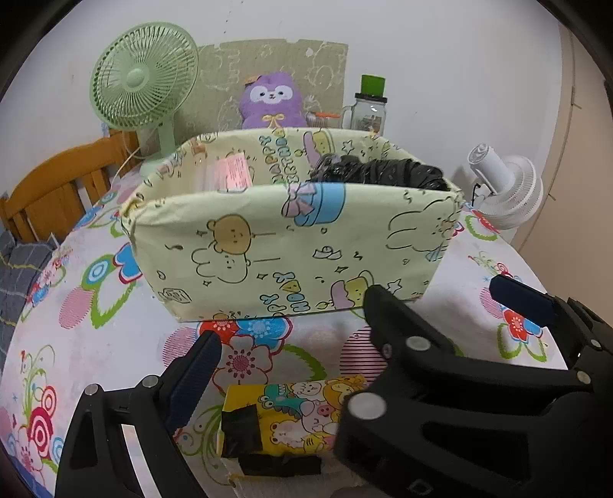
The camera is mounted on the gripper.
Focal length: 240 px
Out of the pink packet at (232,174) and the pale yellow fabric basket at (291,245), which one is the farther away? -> pink packet
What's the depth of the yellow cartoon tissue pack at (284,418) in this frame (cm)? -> 8.9
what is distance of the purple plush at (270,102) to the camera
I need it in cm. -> 39.7
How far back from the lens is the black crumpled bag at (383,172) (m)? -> 0.149
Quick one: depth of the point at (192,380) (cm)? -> 7.7
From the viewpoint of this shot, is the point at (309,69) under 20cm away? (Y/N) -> N
